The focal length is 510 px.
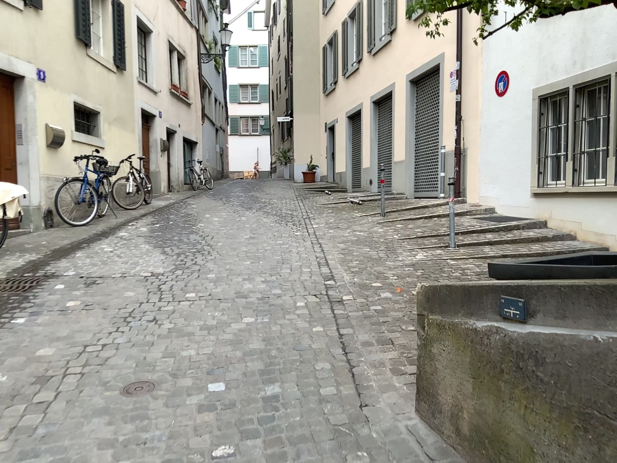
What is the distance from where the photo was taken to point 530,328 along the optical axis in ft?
5.49

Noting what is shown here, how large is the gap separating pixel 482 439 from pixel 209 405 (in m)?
1.28

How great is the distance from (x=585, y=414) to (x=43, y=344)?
3.09 metres

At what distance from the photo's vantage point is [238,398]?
8.53ft

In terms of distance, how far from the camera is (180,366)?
2.97 metres

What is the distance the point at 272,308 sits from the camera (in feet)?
13.0

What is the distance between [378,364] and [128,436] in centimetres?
139

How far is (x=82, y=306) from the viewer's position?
405cm

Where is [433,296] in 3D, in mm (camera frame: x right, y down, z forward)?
(580, 288, 2283)

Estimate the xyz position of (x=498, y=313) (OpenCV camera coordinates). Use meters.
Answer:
(0.70, 0.29, 1.84)

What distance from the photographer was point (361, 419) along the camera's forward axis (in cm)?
237

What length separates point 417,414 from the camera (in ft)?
7.81

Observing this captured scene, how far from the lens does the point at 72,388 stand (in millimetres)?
2738

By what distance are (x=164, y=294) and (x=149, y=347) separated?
1.15 metres

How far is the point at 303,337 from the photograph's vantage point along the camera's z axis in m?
3.36

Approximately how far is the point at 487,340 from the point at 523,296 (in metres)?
0.23

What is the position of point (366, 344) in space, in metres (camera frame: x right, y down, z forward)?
(0.39, 0.71, 3.21)
